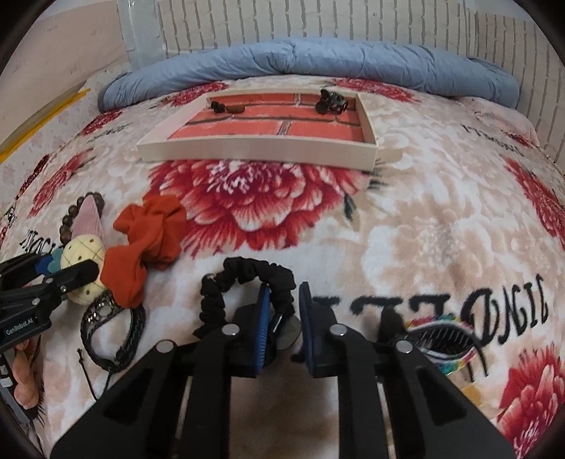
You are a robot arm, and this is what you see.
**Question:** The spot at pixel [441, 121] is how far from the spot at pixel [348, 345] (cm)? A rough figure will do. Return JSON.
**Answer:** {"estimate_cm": 51}

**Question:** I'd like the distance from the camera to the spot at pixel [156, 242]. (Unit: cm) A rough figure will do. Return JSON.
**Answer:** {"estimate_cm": 11}

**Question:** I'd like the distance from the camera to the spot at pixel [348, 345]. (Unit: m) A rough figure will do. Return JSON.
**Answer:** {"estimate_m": 0.07}

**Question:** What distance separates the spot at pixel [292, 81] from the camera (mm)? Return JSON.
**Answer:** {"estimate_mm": 537}

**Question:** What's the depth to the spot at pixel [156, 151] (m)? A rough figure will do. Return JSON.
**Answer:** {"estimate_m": 0.26}

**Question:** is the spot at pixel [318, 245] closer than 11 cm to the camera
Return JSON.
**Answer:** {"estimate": false}

